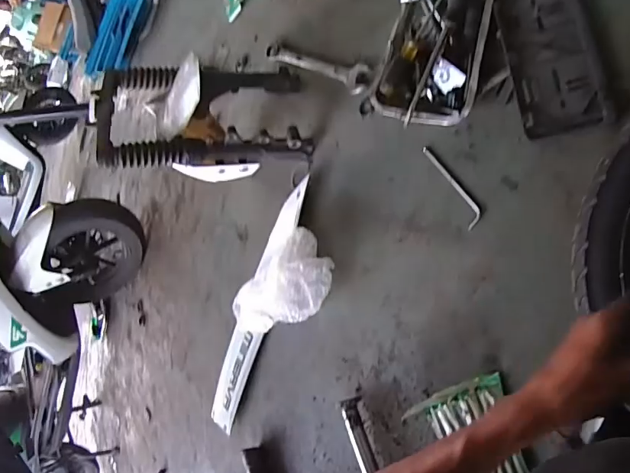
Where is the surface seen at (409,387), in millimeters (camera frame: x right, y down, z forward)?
(148, 251, 739)

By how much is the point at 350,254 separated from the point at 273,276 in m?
0.150

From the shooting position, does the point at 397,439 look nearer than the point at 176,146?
Yes

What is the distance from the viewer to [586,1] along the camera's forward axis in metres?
0.548

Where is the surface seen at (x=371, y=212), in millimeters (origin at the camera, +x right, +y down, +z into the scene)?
(101, -42, 838)

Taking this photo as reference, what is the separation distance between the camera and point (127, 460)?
5.695 feet

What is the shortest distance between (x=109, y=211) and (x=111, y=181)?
78.4 centimetres

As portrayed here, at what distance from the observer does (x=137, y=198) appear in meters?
1.756

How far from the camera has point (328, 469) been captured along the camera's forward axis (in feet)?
2.827

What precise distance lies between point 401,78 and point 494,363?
488 millimetres

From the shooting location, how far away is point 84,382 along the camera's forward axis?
2257 millimetres

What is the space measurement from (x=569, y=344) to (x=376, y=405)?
0.529 m

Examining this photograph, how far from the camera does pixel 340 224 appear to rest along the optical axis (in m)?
0.893

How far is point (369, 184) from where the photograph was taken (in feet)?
2.779

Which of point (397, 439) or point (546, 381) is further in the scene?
point (397, 439)

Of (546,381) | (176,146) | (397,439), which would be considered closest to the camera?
(546,381)

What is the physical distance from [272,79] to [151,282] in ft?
2.913

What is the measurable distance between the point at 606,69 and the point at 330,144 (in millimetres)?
548

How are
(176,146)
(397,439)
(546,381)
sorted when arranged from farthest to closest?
(176,146), (397,439), (546,381)

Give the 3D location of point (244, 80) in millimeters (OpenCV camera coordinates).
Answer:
(-173, -349, 1025)

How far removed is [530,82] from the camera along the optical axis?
0.604 metres

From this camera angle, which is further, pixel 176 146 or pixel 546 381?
pixel 176 146

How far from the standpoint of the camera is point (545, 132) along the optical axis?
1.914 feet
